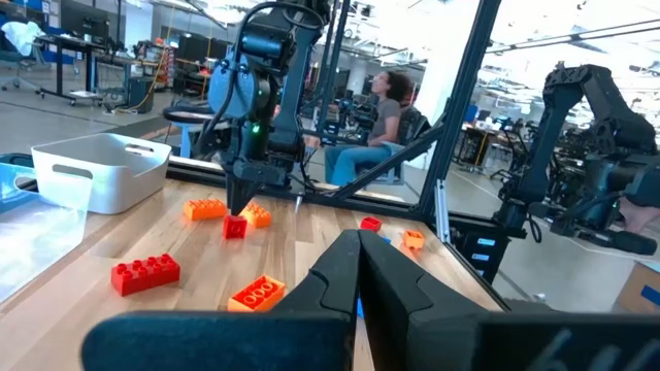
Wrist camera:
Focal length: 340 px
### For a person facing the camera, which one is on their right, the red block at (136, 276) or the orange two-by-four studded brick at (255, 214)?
the red block

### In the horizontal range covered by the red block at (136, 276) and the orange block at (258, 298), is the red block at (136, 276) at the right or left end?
left

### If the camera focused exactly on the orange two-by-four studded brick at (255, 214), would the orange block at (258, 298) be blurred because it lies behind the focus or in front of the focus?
in front of the focus

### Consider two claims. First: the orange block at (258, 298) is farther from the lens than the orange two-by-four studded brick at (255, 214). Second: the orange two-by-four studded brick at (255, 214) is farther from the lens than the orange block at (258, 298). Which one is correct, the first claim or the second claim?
the second claim

